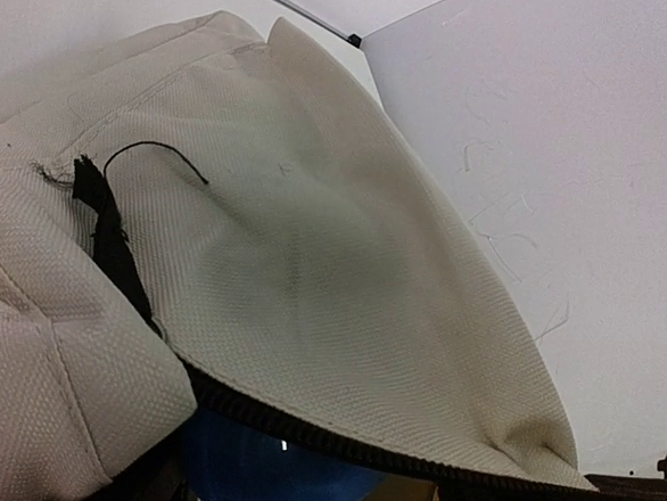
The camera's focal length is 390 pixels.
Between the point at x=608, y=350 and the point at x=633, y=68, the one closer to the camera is the point at x=633, y=68.
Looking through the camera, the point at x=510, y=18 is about 55.4 centimeters away.
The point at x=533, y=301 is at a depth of 61.1 centimeters.
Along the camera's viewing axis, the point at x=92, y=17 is 22.6 centimeters out.
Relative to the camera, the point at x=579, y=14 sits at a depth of 48.8 centimeters.
